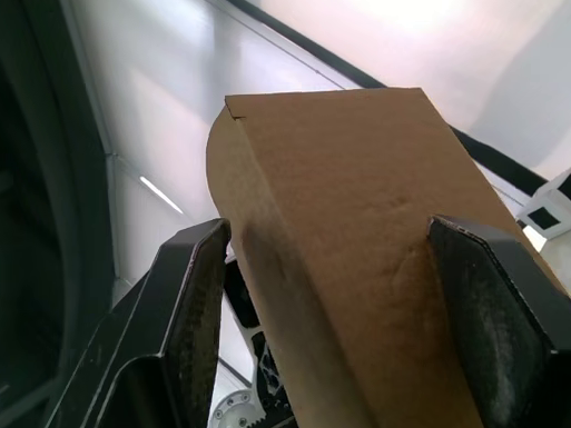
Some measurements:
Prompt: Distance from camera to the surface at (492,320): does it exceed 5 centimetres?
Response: yes

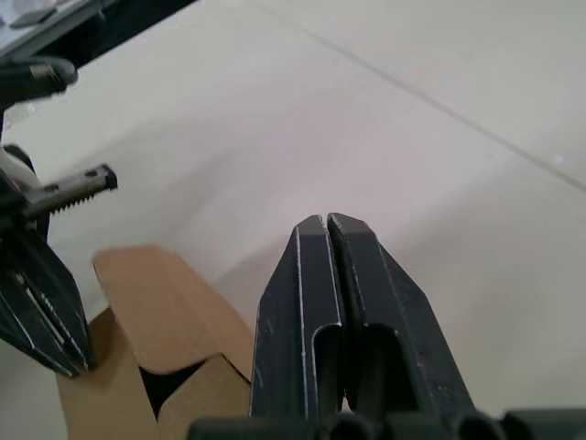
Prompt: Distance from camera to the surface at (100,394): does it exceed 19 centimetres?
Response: no

